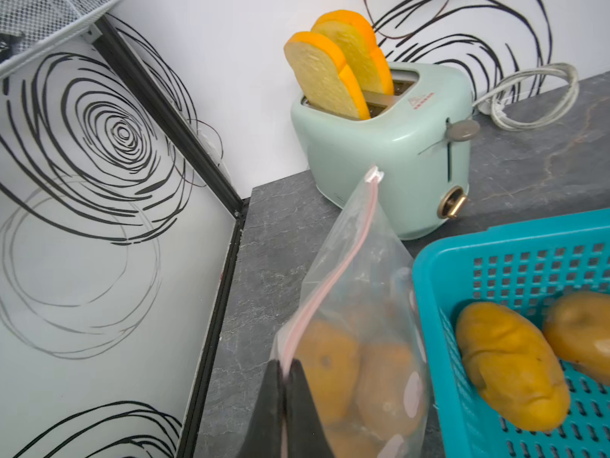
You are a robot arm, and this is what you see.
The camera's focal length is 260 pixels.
From the viewpoint of this photo, the point at [200, 215] is 0.498 meters away.
From the viewpoint of this photo, the point at [445, 199] is 0.312 meters away.
Measured from the camera, the point at [63, 186] is 0.287 meters away.
In the real scene, the point at [549, 301] and the point at [200, 215] are separated by 0.501 meters, point to point.
